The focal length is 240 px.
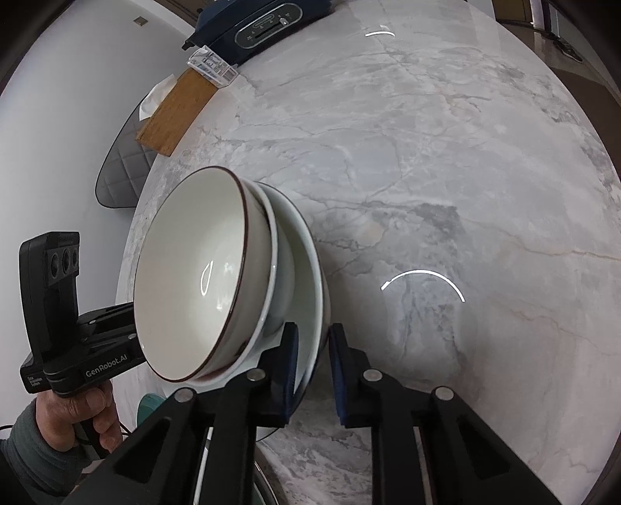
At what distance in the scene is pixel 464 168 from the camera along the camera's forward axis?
0.119 m

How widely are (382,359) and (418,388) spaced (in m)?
0.027

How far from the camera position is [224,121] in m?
0.301

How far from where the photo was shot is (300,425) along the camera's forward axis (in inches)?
5.24

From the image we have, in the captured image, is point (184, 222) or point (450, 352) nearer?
point (450, 352)

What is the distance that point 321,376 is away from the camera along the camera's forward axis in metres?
0.136

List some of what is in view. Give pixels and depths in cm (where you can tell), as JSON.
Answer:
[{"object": "brown-rimmed bowl", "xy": [193, 272], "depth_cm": 15.4}, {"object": "dark blue appliance", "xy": [264, 27]}, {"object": "wooden box", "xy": [174, 113], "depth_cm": 35.9}, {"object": "white bowl", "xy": [273, 256], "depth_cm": 9.7}]

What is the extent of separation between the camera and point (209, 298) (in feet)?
0.497

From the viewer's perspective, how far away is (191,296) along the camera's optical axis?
0.152 m

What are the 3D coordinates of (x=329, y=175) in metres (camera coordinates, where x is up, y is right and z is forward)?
(0.068, 0.014, 0.170)

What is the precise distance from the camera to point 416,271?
0.124 meters

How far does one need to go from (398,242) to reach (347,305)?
0.049 m

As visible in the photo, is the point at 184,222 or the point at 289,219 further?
the point at 184,222

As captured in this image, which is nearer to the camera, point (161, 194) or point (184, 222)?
point (184, 222)

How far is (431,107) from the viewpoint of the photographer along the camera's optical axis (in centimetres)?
13.8

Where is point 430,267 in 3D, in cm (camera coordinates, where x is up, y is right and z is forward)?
(0.0, 6.6, 12.0)

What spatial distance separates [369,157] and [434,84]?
105 mm
